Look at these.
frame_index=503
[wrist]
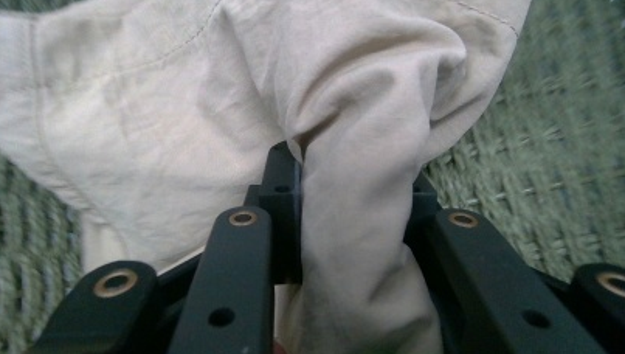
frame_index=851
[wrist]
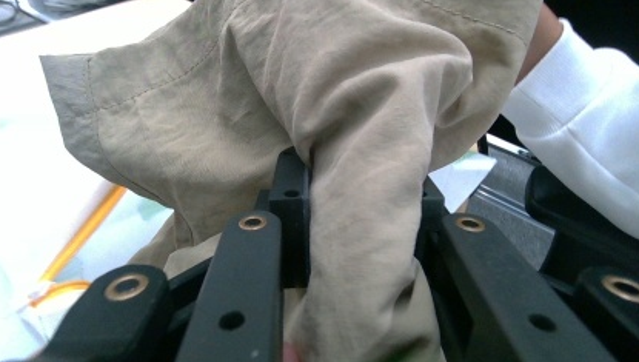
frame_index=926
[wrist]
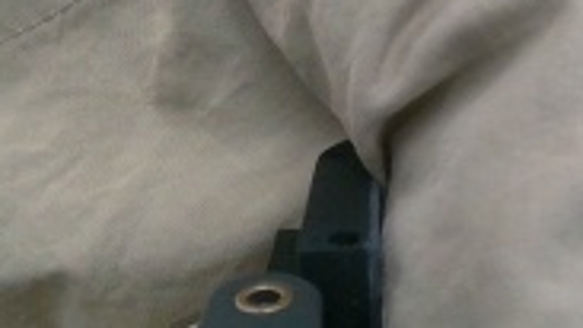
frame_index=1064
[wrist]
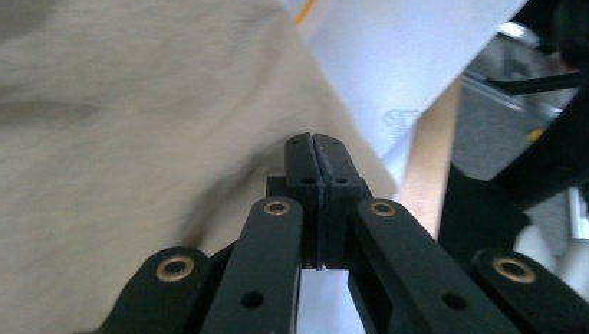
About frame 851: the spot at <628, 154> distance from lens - 24.7 centimetres
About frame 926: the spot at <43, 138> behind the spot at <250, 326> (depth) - 6.2 centimetres
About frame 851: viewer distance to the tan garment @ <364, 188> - 7.6 centimetres
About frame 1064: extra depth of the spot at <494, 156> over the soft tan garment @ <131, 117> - 111.1 centimetres
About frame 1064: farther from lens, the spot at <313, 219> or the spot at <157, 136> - The spot at <157, 136>
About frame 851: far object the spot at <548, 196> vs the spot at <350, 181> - The spot at <548, 196>
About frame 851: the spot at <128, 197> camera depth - 27.3 centimetres
